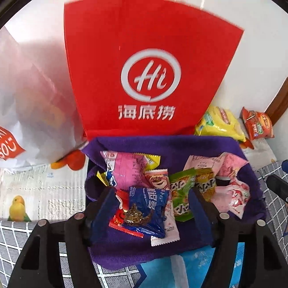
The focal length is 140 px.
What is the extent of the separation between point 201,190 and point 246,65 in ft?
1.196

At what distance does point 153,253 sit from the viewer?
0.445 feet

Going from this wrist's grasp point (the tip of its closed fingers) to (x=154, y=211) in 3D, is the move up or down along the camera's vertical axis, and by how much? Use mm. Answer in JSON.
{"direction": "down", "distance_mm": 33}

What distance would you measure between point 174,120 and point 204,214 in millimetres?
192

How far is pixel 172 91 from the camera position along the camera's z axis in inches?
7.71

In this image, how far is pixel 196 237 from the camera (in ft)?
0.539

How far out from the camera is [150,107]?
216 mm

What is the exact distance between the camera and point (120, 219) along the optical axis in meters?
0.169

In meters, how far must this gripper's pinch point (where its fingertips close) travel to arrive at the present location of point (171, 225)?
0.051

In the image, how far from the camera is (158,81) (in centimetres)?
18.0

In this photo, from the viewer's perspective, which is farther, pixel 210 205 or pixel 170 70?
pixel 170 70

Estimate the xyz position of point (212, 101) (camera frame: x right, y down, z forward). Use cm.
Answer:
(20.3, -13.1, 35.7)

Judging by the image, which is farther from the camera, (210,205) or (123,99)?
(123,99)

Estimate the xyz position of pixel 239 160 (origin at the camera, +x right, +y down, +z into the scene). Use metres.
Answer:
(0.191, 0.029, 0.224)

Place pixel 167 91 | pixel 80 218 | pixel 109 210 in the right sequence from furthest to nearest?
pixel 167 91, pixel 109 210, pixel 80 218

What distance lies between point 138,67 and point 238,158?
24.4cm

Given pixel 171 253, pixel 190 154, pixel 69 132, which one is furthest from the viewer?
pixel 190 154

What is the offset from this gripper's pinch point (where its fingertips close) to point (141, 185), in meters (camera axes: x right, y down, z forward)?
(-0.010, 0.011, 0.048)

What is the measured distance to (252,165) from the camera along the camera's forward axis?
0.283m

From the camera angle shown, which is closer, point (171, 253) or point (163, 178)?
point (171, 253)

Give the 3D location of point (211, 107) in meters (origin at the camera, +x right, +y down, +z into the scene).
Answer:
(0.187, -0.107, 0.338)

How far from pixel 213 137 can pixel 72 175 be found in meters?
0.312

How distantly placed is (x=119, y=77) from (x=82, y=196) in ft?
0.655

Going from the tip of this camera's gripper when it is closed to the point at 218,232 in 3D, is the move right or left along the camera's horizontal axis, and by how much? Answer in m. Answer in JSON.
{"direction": "right", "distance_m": 0.036}

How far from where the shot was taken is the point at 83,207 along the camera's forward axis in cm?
19.6

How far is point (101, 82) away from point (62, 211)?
0.216 meters

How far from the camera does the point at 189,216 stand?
0.171m
